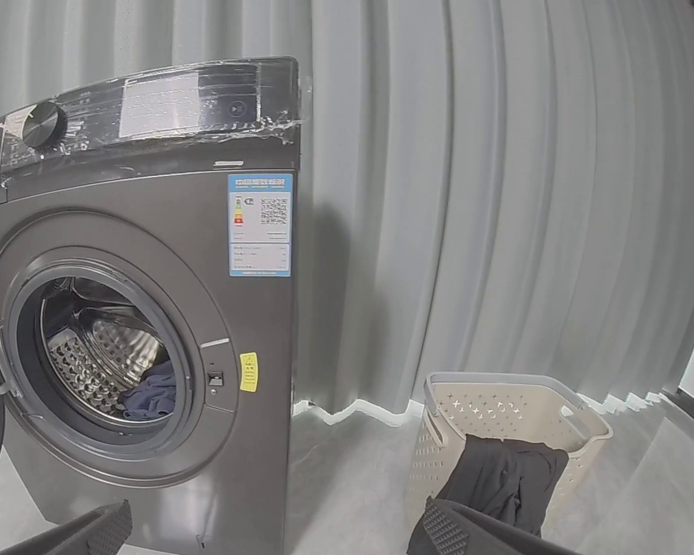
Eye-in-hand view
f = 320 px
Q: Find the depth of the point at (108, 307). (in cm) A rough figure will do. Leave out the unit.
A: 60
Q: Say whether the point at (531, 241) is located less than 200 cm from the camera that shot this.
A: yes
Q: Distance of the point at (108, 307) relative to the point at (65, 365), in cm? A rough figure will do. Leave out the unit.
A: 17
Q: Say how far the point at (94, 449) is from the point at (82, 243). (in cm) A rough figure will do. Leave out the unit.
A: 34
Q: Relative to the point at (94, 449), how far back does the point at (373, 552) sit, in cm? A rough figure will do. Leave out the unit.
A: 18
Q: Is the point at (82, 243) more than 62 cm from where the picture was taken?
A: no
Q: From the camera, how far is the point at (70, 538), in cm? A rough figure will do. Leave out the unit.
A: 4
